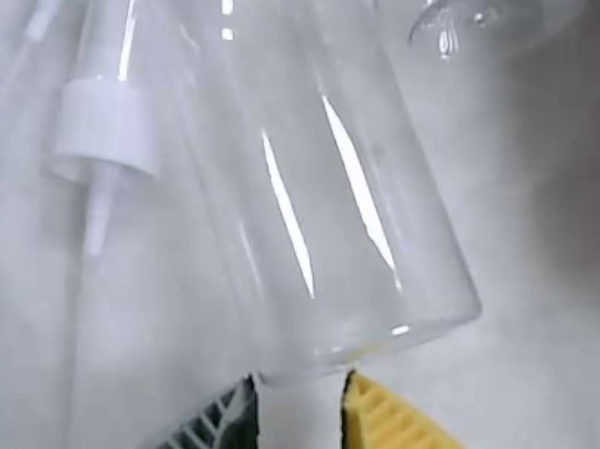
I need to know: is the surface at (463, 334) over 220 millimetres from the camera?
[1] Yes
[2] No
[2] No

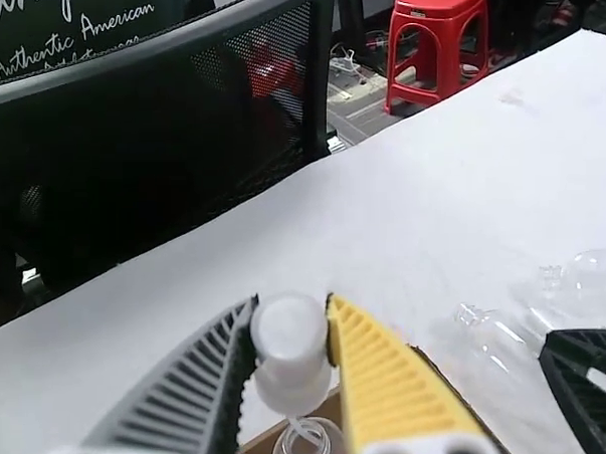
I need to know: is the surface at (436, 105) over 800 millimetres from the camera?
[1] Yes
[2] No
[2] No

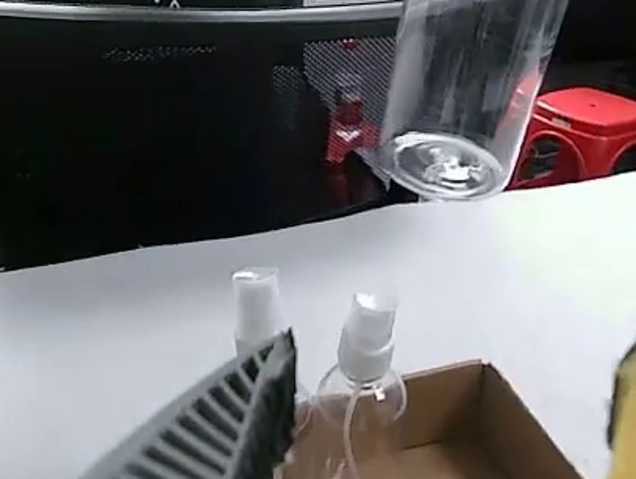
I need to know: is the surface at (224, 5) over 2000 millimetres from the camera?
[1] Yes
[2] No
[2] No

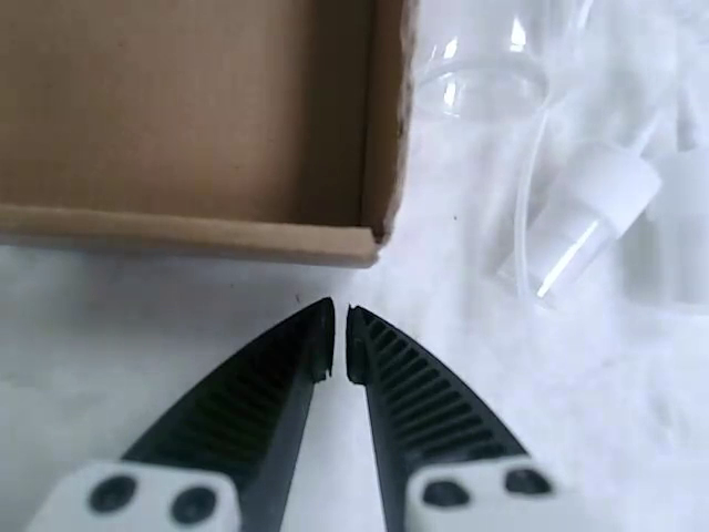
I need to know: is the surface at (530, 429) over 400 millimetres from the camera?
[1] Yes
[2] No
[2] No

